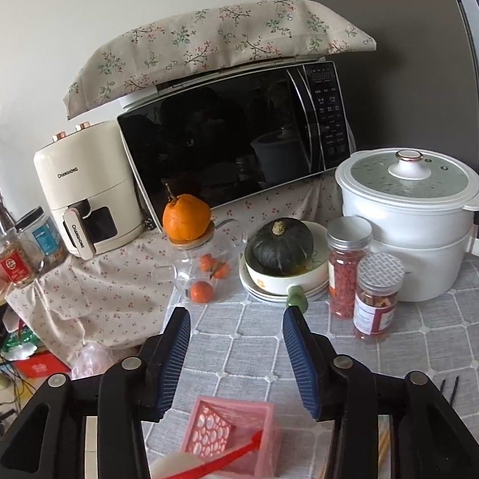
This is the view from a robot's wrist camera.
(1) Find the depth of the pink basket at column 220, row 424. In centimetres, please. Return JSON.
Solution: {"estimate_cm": 24.0}
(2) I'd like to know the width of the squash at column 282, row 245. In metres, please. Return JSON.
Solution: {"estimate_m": 0.093}
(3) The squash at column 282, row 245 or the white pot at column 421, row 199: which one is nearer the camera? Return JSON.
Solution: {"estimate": "white pot"}
